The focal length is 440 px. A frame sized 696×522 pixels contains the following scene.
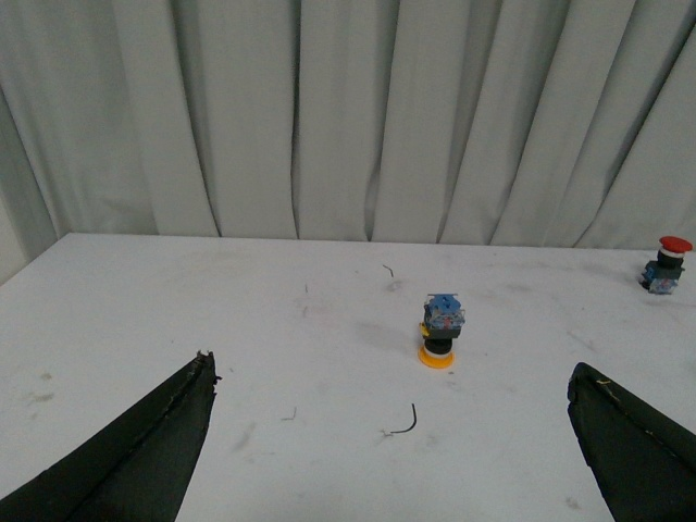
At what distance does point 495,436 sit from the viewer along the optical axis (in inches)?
15.51

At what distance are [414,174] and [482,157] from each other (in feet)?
0.316

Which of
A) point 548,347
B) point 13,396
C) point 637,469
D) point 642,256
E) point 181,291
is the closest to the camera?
point 637,469

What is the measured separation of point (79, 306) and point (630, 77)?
74.9cm

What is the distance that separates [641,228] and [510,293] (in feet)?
0.906

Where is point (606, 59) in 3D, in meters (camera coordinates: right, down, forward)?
(0.312, -0.252, 0.520)

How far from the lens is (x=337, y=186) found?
2.094ft

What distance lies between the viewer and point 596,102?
0.549 m

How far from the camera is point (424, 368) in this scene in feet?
1.533

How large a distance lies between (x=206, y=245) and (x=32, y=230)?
0.244 metres

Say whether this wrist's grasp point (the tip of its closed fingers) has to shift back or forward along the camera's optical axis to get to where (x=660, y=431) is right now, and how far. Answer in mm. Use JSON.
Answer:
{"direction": "back", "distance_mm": 26}

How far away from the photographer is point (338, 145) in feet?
1.965

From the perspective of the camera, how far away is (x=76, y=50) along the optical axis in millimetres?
529

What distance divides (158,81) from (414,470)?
52.6cm

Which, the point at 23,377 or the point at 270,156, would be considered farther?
the point at 270,156

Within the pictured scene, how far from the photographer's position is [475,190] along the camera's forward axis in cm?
64.2

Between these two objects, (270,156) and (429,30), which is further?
(270,156)

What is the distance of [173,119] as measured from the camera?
0.563 meters

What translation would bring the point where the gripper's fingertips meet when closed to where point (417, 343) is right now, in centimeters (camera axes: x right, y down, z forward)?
(7.0, 6.6, 40.0)

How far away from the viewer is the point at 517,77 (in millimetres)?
552

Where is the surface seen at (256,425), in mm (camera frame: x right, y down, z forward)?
(-84, 145, 394)

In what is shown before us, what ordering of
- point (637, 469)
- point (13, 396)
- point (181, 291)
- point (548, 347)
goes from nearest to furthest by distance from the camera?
point (637, 469)
point (13, 396)
point (548, 347)
point (181, 291)

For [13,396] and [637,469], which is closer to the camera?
[637,469]

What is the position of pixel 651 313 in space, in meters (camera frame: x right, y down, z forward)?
(0.401, 0.062, 0.568)

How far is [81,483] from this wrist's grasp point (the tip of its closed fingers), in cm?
6.3

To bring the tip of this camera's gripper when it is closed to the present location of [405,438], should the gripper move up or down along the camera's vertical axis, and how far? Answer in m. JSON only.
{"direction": "down", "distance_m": 0.133}

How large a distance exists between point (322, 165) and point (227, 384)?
0.330 meters
